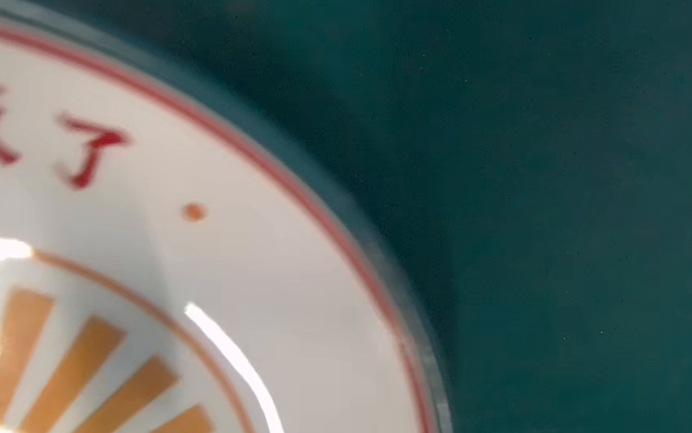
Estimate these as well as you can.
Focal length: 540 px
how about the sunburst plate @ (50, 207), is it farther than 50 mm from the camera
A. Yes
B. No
A.
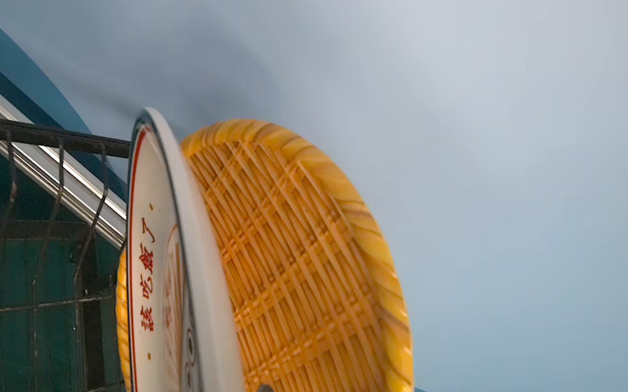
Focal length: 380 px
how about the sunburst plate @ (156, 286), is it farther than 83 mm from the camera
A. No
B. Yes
B.
